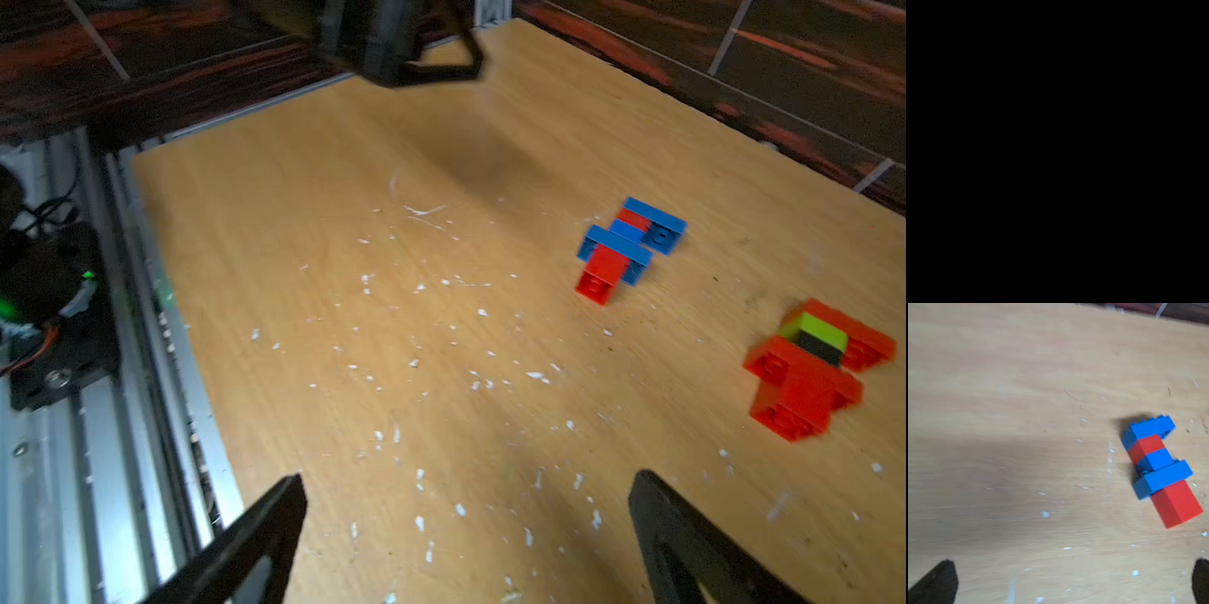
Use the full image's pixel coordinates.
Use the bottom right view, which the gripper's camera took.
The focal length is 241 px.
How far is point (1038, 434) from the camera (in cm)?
29.6
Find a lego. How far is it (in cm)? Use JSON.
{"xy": [1161, 474], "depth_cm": 27.7}
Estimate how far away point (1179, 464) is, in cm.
28.9
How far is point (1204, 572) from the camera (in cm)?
8.6
